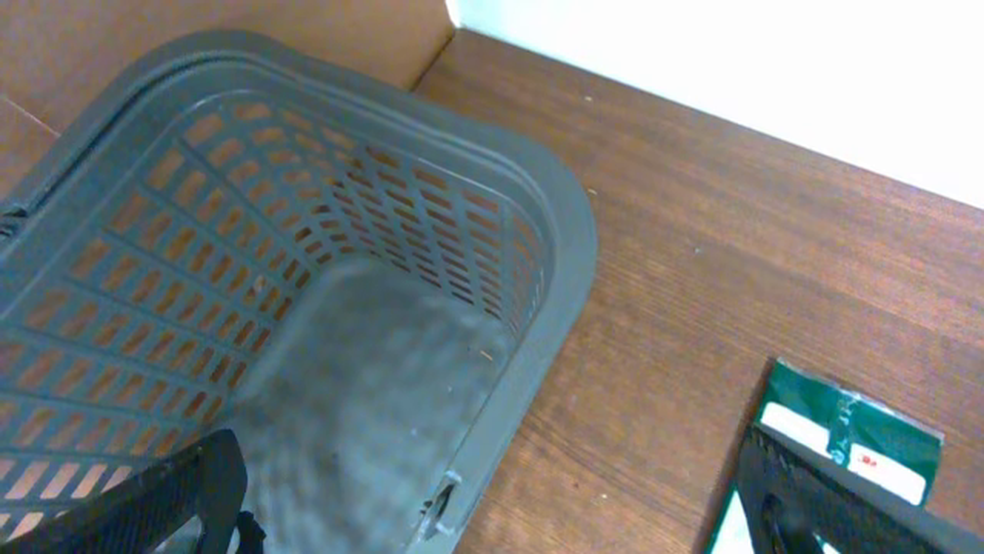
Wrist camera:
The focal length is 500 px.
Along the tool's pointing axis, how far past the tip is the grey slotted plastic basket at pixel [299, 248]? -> 36.9 cm in the pointing direction.
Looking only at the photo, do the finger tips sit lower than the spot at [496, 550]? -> No.
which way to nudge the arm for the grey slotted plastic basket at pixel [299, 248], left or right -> I'm going with left.
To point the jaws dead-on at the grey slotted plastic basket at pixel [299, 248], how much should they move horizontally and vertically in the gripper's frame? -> It's 18.6 cm to the left and 11.2 cm down.
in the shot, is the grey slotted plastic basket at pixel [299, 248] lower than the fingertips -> No.
